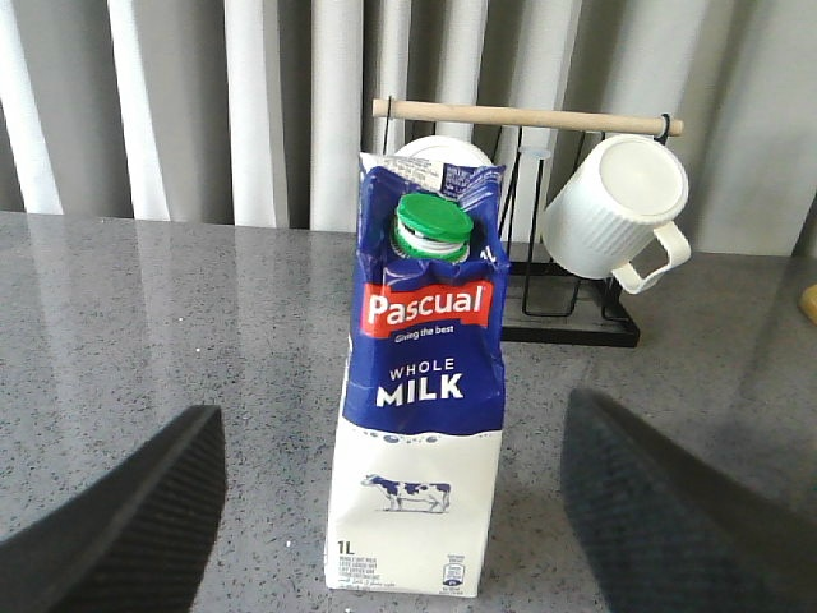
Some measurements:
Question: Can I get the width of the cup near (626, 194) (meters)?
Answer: Probably around 0.098 meters.

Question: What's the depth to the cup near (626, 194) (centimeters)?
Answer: About 44.2 centimeters from the camera.

